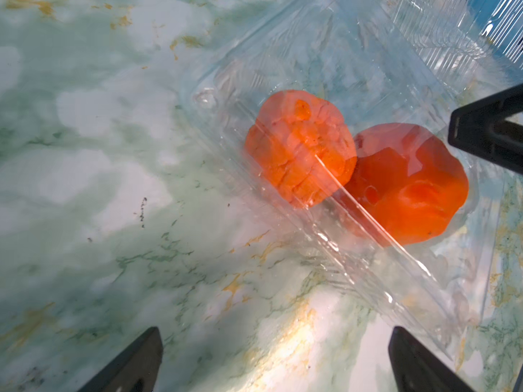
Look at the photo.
To back the gripper away from the container at (332, 50) along the image's horizontal axis, should it move left or right? Answer: Left.
Based on the image, should the gripper go right or left to steer clear of the orange at (299, 141)? Answer: Left.
is the orange at (299, 141) closer to the camera than the container at (332, 50) or farther? one word please Answer: Closer.
Relative to the photo, should the container at (332, 50) be pushed down or up so it arrives at the orange at (299, 141)? Answer: Down.
